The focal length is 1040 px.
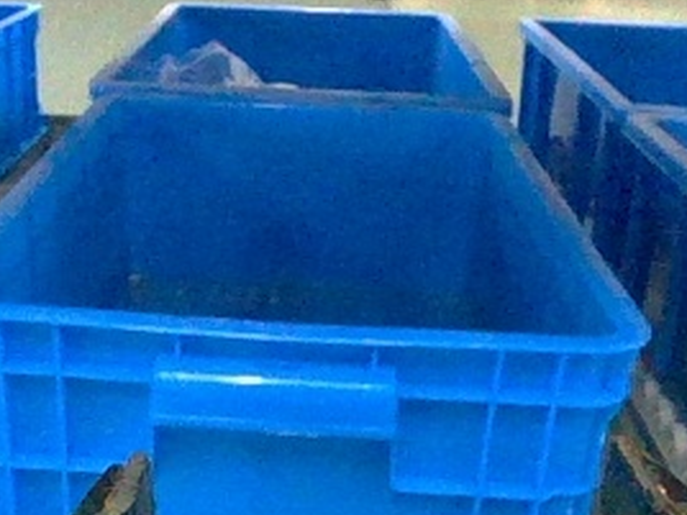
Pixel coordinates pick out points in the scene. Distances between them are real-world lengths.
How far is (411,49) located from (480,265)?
53.0cm

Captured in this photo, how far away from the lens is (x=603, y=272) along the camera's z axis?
0.51m

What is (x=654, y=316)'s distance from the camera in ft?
2.57

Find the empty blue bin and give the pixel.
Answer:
(288,326)

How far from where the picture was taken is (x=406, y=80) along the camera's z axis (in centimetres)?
127.4

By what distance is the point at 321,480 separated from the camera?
1.501 ft

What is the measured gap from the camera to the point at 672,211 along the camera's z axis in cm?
74.8

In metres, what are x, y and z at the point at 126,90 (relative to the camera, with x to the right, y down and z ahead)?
(-0.175, -0.135, 0.827)

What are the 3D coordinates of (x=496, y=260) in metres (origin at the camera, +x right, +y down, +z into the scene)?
(0.109, 0.002, 0.754)

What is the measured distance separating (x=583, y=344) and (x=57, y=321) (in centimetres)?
21.7

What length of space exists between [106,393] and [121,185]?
0.41m

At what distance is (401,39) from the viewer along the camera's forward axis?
1.26 m

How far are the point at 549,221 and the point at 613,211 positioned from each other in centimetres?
29.6

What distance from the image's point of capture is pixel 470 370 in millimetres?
433

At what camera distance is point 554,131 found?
3.596 ft
